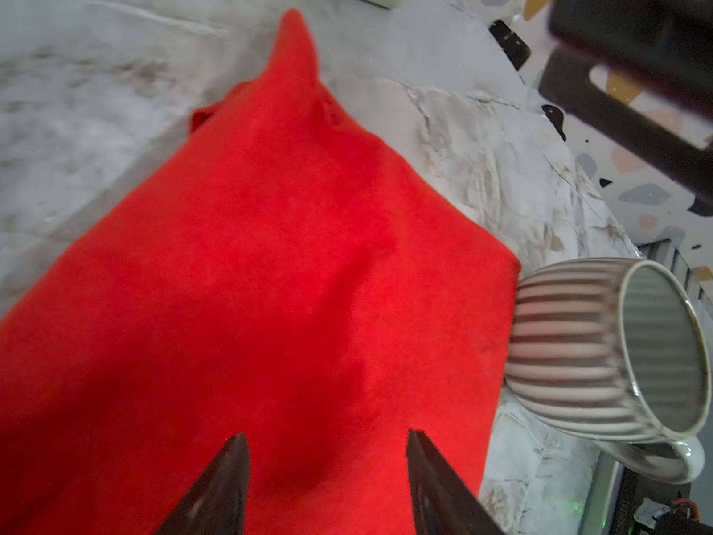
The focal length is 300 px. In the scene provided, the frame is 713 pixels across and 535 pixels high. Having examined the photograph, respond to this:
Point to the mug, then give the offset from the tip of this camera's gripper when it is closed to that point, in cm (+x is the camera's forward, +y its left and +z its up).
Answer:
(592,352), offset (7.1, -12.8, 1.4)

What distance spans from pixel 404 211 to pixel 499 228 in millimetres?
114

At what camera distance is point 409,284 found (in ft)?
0.550

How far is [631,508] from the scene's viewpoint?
0.241 meters

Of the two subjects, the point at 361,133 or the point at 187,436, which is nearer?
the point at 187,436

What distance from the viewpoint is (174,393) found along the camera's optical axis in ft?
0.360

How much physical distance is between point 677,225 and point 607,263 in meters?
0.295

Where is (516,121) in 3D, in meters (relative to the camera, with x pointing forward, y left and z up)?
(0.295, -0.145, 0.124)

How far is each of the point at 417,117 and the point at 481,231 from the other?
94mm

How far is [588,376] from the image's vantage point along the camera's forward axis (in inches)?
6.41

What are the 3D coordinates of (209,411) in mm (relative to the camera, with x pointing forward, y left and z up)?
(114, 60, -55)

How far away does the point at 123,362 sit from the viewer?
0.339ft

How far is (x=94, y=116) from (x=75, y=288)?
8.2 centimetres

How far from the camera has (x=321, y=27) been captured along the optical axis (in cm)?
20.8

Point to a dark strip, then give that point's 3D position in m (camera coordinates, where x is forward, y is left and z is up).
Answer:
(625, 507), at (0.241, -0.204, -0.171)

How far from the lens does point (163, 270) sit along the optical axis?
114 millimetres

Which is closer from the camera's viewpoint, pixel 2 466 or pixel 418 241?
pixel 2 466

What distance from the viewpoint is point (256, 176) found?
139 mm

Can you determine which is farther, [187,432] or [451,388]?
[451,388]
